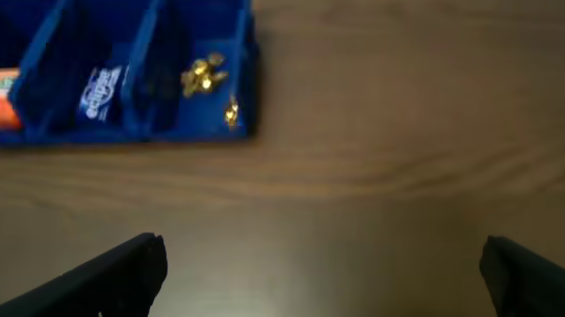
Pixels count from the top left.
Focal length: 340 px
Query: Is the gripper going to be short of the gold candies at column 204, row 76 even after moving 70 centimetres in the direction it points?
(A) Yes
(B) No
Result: (B)
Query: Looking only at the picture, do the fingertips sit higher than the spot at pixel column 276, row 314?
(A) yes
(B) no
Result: (A)
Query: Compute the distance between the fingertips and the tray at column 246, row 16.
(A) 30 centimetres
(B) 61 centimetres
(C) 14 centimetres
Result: (A)
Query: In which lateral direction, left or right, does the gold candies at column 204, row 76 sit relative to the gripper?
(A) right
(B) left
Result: (B)
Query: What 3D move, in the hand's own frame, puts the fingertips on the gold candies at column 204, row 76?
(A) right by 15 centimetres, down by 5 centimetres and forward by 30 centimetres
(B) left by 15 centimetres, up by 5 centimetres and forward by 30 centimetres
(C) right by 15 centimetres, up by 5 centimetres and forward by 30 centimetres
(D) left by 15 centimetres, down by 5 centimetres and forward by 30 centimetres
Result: (D)
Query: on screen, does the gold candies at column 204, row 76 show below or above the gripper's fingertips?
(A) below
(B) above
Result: (B)
